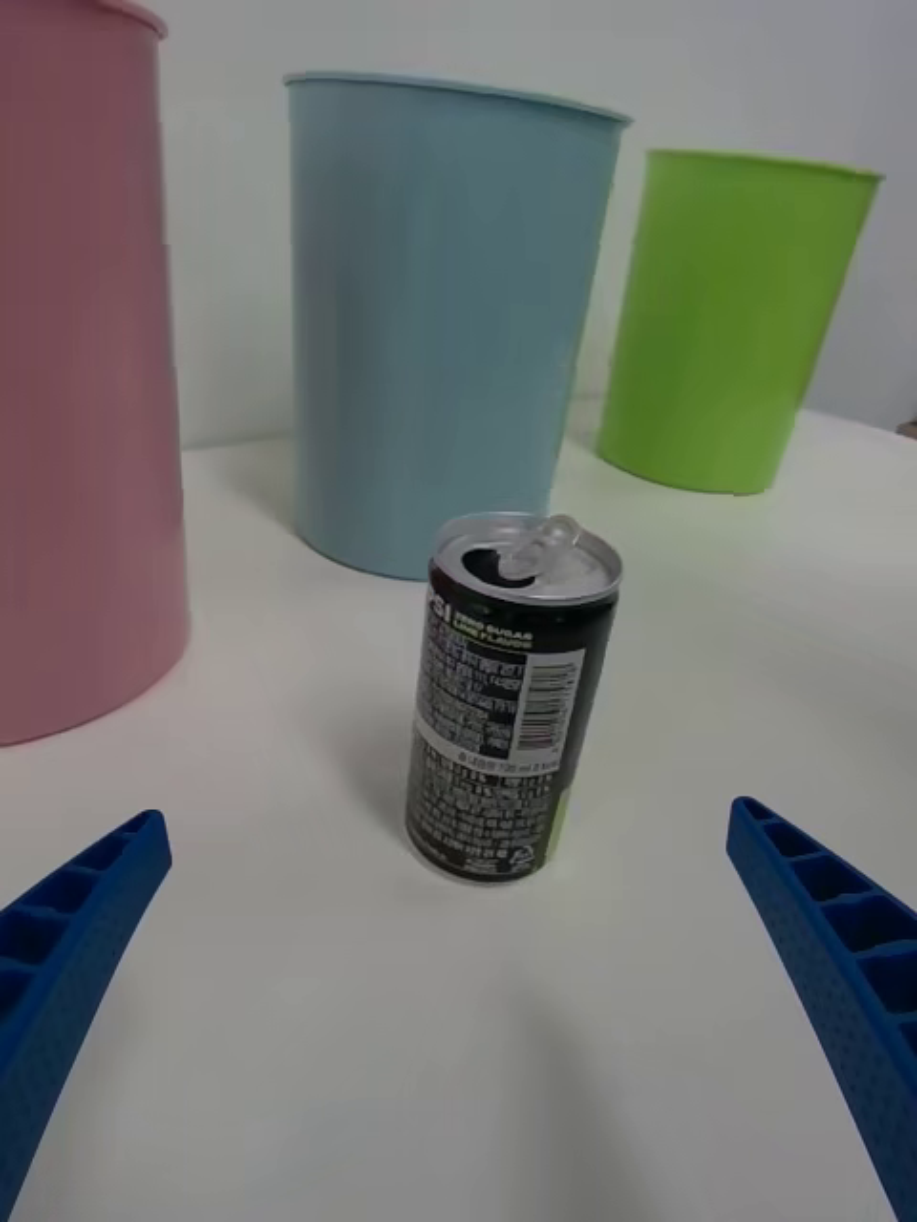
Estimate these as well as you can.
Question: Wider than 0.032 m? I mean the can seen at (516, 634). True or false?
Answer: true

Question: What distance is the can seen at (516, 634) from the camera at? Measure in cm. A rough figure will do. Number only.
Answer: 19

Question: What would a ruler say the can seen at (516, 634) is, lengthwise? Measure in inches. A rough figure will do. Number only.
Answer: 4

